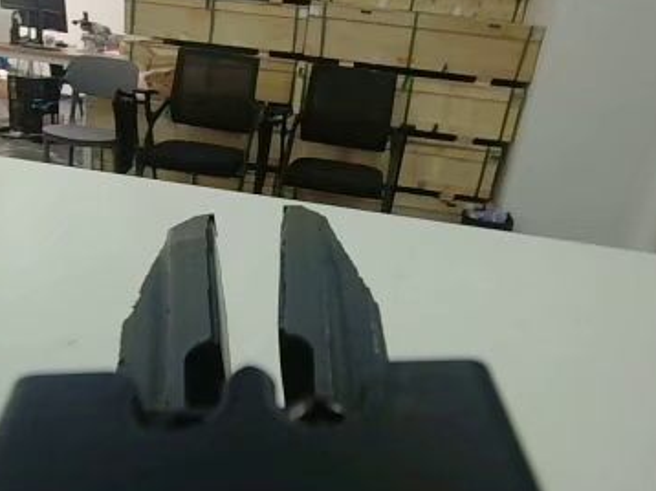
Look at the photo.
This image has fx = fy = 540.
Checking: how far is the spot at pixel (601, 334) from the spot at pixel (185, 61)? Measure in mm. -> Roughly 2644 mm.
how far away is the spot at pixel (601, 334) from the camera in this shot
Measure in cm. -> Roughly 43.2 cm.
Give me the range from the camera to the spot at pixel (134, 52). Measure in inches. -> Roughly 119.2 in.
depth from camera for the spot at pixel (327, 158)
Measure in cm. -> Roughly 285.6 cm.
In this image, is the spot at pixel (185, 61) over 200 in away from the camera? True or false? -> False.
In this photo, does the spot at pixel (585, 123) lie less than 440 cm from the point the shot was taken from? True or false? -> True.
